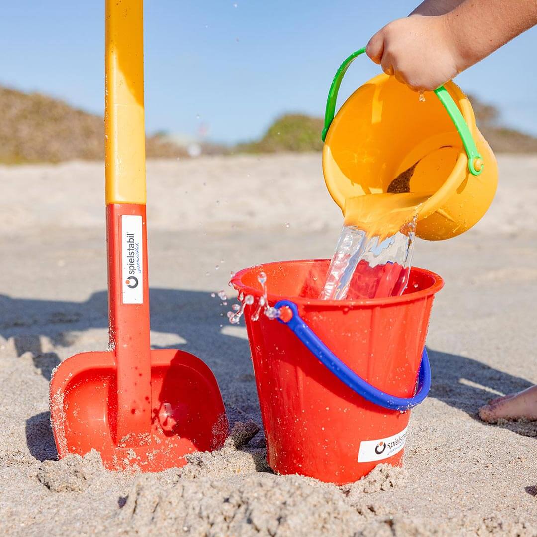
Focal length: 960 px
Next: depth of the red shovel shaft at (x=130, y=319) minus depth of the red plastic rim at (x=334, y=304). No need to be exact.
12 cm
Is the green handle grip at (x=438, y=93) nearer than 57 cm to the camera or not? Write 1 for yes and 0 for no.
0
Give an estimate of the distance between the red bucket at (x=336, y=370) and the yellow bucket at (x=409, y=152). No need to be exact.
31 cm
depth of the blue handle grip at (x=349, y=373)
No need to be exact.
76 cm
The spot at pixel (x=448, y=359) or the yellow bucket at (x=409, y=152): which one is nearer the camera?
the yellow bucket at (x=409, y=152)
Now find how far the spot at pixel (x=253, y=277) is from the red plastic rim at (x=334, y=304). No need to be exact.
12 cm
depth of the spot at pixel (x=253, y=277)
No need to be exact.
85 cm
Please compute the straight-line distance between the red shovel shaft at (x=130, y=319) and the green handle grip at (x=438, y=93). No need to be exact.
34 cm
